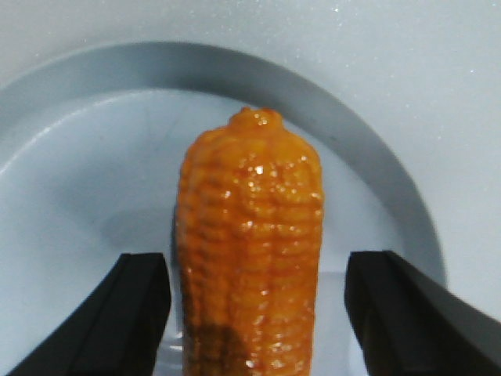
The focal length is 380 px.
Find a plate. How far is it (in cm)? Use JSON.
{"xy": [99, 124], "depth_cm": 13.0}
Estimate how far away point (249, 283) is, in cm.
10.3
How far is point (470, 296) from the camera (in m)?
0.150
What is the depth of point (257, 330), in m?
0.105
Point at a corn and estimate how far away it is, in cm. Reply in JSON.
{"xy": [249, 213], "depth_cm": 10.0}
